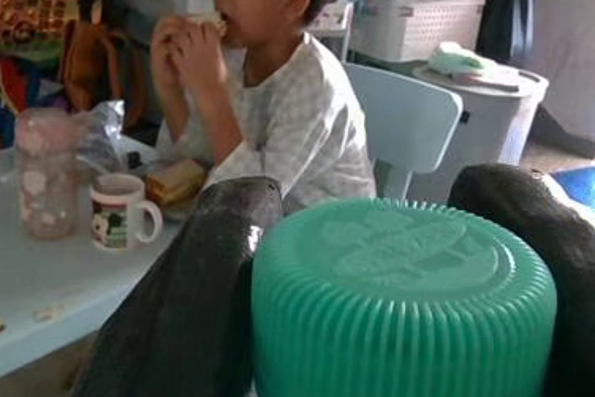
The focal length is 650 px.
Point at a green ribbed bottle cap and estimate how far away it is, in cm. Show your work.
Pixel: (402, 317)
Endpoints: (254, 324), (546, 362)
Apparent span = sqrt((546 - 254)**2 + (362 - 324)**2) = 294 px
Real span ~ 3.0 cm
Distance from the camera = focal length * real span / apparent span = 650 * 3.0 / 294 = 6.6 cm
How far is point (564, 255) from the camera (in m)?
0.073
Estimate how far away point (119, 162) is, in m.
1.184
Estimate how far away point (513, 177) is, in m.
0.091
